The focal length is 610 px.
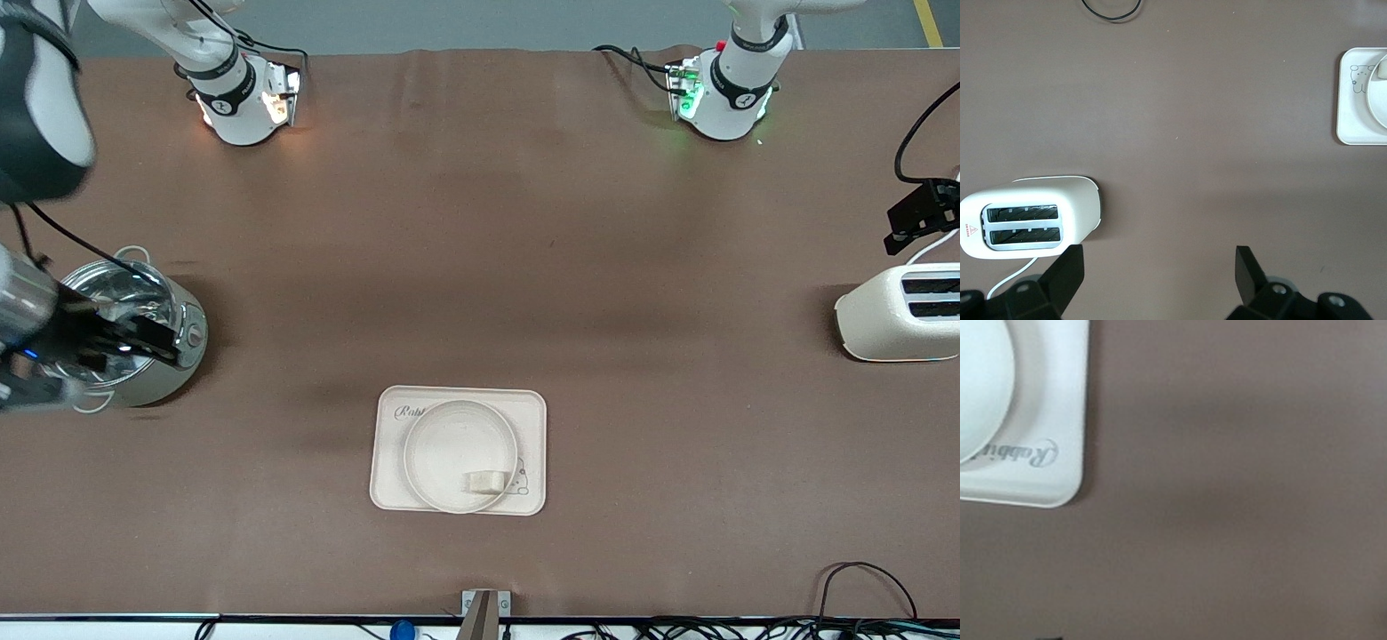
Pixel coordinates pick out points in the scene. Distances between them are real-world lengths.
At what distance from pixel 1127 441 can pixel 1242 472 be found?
0.111 m

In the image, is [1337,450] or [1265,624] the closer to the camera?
[1337,450]

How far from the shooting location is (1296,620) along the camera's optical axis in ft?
1.844

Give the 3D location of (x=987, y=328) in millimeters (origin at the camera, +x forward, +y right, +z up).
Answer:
(599, -172, 143)

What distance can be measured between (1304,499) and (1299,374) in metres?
0.113

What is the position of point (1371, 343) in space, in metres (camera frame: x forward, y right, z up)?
(0.501, 0.171, 0.117)

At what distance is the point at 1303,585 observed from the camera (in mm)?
555

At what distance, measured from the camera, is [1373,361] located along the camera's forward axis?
1.649 feet

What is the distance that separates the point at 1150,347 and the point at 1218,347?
63 mm

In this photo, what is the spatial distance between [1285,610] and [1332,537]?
83mm

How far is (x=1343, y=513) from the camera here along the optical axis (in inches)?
20.98

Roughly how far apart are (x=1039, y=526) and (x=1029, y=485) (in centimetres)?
4.0

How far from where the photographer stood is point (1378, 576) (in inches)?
21.00

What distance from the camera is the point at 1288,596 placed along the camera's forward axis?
560mm

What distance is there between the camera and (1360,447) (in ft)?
1.701

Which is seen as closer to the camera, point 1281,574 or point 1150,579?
point 1281,574

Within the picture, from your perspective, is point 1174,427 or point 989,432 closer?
point 1174,427

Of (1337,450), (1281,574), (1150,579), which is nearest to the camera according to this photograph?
(1337,450)

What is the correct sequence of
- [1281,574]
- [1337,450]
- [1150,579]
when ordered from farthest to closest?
[1150,579] > [1281,574] > [1337,450]

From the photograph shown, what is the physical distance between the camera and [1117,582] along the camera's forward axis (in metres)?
0.606

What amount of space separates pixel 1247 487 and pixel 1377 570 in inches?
5.45

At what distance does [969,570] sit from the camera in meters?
0.646

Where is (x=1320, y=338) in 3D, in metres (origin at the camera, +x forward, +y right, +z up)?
(0.513, 0.128, 0.124)
